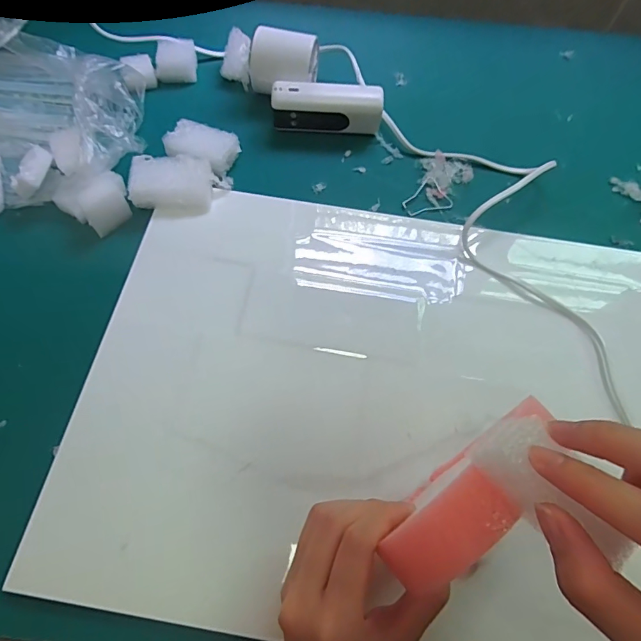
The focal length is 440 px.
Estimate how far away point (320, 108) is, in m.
0.38
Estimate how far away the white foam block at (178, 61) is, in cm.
42.4
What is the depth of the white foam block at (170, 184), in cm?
34.9
